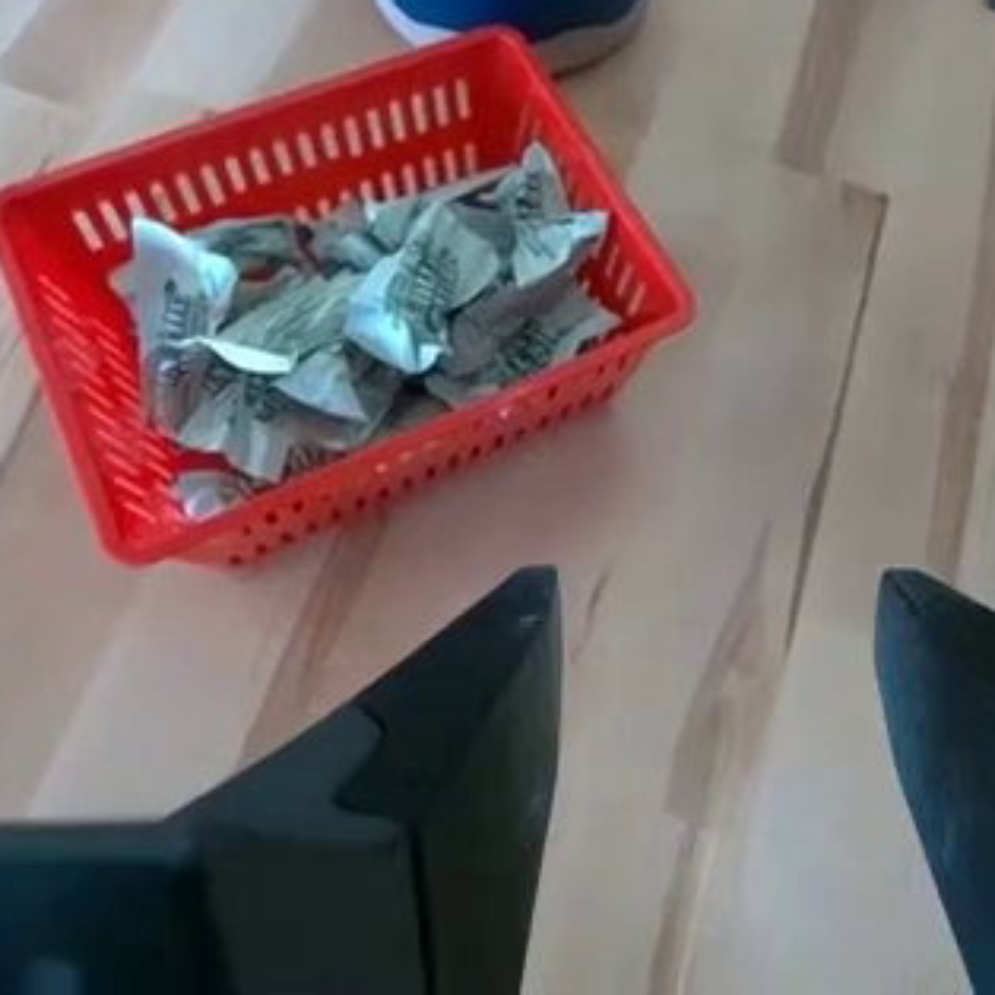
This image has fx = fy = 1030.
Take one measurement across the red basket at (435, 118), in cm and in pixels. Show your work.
True size: about 15.0 cm
Opposite edges: (52, 401), (625, 197)
Apparent size = sqrt((625 - 52)^2 + (401 - 197)^2) = 608 px
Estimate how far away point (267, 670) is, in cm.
27.3
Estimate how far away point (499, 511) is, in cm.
29.7
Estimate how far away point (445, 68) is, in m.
0.30
